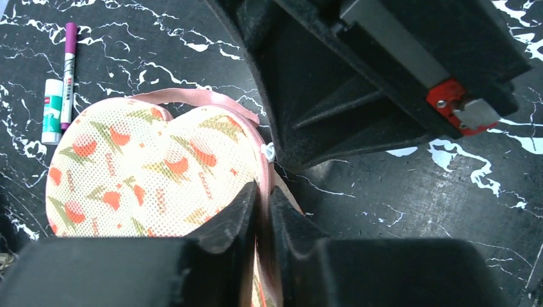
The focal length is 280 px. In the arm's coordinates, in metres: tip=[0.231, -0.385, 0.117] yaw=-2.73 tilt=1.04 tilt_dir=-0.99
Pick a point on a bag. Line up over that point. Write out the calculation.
Bag: at (150, 171)
Where the gripper would land: (298, 193)
Offset right in the image ≈ -0.093 m
Offset up in the image ≈ 0.014 m
Image right, in the arm's axes = (cos(yaw), sin(yaw)) = (cos(-2.73), sin(-2.73)) = (-0.916, -0.400)
Image up, in the arm's axes = (-sin(yaw), cos(yaw)) = (0.400, -0.916)
Move = offset right × image right + offset up × image up = -0.093 × (-0.916, -0.400) + 0.014 × (0.400, -0.916) = (0.091, 0.024) m
Goal = tip + move = (0.231, -0.385) + (0.091, 0.024) = (0.322, -0.361) m
Length of the move = √(0.091² + 0.024²) = 0.094 m
Already lined up (within 0.02 m)? 0.094 ≥ 0.02, so no
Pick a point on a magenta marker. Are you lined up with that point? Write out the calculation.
Magenta marker: at (70, 43)
Where the gripper would land: (298, 193)
Offset right in the image ≈ -0.293 m
Offset up in the image ≈ 0.192 m
Image right, in the arm's axes = (cos(yaw), sin(yaw)) = (cos(-2.73), sin(-2.73)) = (-0.916, -0.400)
Image up, in the arm's axes = (-sin(yaw), cos(yaw)) = (0.400, -0.916)
Move = offset right × image right + offset up × image up = -0.293 × (-0.916, -0.400) + 0.192 × (0.400, -0.916) = (0.345, -0.059) m
Goal = tip + move = (0.231, -0.385) + (0.345, -0.059) = (0.576, -0.444) m
Length of the move = √(0.345² + (-0.059)²) = 0.350 m
Lined up (within 0.02 m)? 0.350 ≥ 0.02, so no
